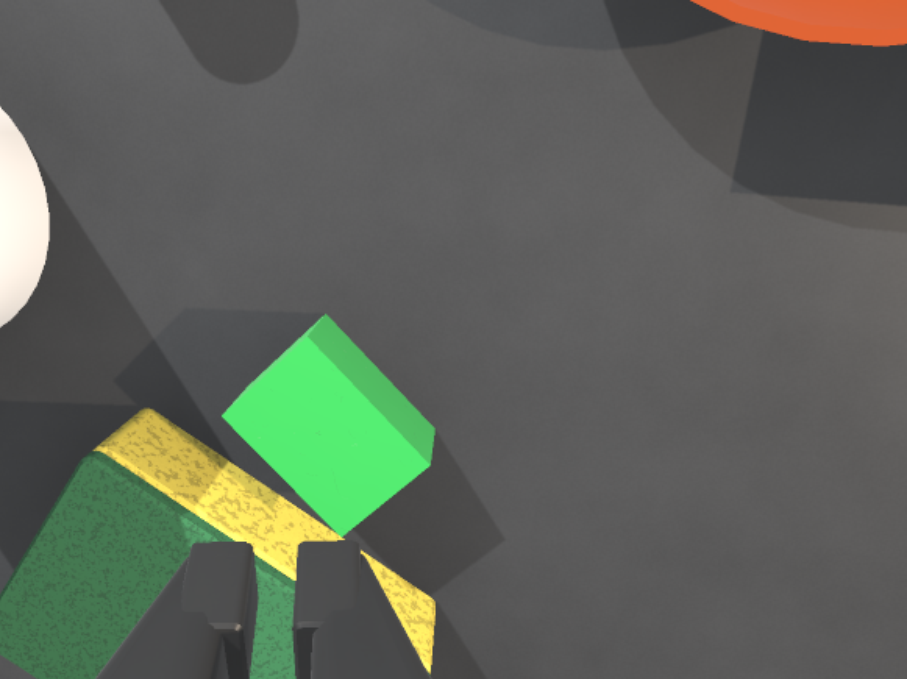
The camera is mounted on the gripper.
side-to-side offset of the sponge at (139, 547) from fingertips
No need to be exact. Reply in plain English.
Answer:
The off-center distance of the sponge at (139, 547) from the gripper centerline is 44 millimetres left.
What direction, left or right, puts the gripper in line with the surface at (505, 161)? Reply in plain English.
Answer:
Horizontally, the surface at (505, 161) is offset from the gripper to the right.
Which one's closer to my fingers, the surface at (804, 392) or the block at (333, 426)? Reply in plain English.
Answer:
Between the block at (333, 426) and the surface at (804, 392), the end-of-arm tool is nearest to the block at (333, 426).
Along the direction of approach, how far does the sponge at (139, 547) lie ahead of the tips? No need to be exact. Reply in plain English.
Answer:
In the gripper's forward direction, the gap from the tips to the sponge at (139, 547) measures 73 millimetres.
